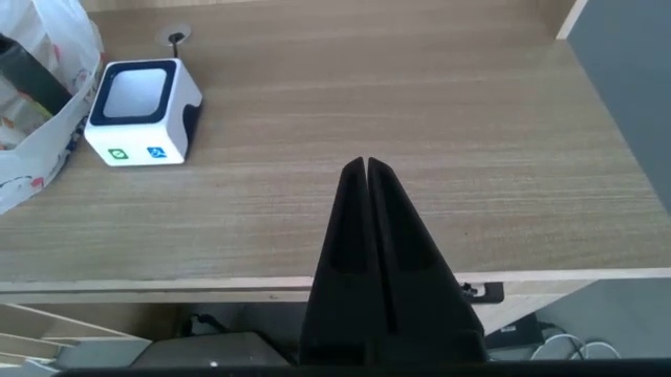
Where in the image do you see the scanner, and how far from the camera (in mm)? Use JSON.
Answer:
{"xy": [142, 110], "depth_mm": 385}

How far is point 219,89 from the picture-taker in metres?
0.490

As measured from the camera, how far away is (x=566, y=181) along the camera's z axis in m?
0.393

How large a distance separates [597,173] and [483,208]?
14.6cm

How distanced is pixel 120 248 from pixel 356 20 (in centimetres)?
48.8

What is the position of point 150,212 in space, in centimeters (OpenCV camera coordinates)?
(-20.7, 3.0, 37.8)

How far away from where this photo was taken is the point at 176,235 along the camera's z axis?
1.187 feet

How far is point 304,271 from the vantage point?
33.9 cm

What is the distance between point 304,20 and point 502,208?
17.36 inches

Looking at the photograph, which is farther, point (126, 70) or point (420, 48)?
point (420, 48)

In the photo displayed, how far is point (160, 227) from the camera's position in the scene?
0.367m

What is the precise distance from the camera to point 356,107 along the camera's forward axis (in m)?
0.460

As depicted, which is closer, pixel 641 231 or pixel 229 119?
pixel 641 231

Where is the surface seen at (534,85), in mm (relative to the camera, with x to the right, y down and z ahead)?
(277, -140, 475)

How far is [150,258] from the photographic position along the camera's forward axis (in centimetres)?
34.9

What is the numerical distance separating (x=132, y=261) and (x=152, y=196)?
0.255ft

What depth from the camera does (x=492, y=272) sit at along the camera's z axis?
336 mm

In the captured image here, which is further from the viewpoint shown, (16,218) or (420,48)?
(420,48)
